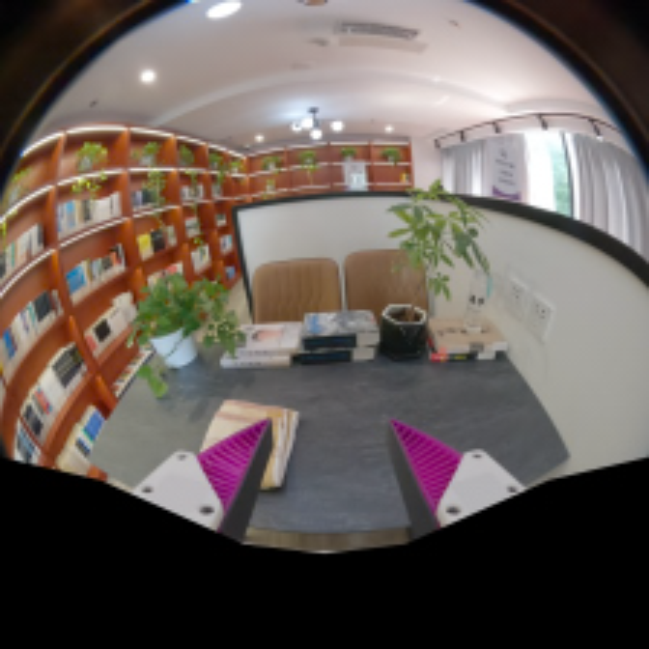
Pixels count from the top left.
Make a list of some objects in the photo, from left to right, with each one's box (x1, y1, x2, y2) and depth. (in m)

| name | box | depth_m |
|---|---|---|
| green potted plant | [127, 275, 243, 397] | 0.611 |
| white plant pot | [151, 330, 197, 368] | 0.674 |
| book | [203, 400, 298, 490] | 0.499 |
| book | [235, 322, 301, 359] | 0.749 |
| brown chair | [252, 258, 342, 324] | 1.172 |
| green potted plant | [298, 151, 319, 183] | 4.073 |
| book | [301, 310, 380, 351] | 0.689 |
| green potted plant | [339, 148, 356, 162] | 4.013 |
| brown chair | [345, 249, 429, 322] | 1.226 |
| black plant pot | [380, 304, 426, 359] | 0.650 |
| green potted plant | [380, 148, 403, 165] | 3.869 |
| book | [429, 319, 507, 353] | 0.681 |
| white wall socket | [507, 275, 530, 322] | 0.549 |

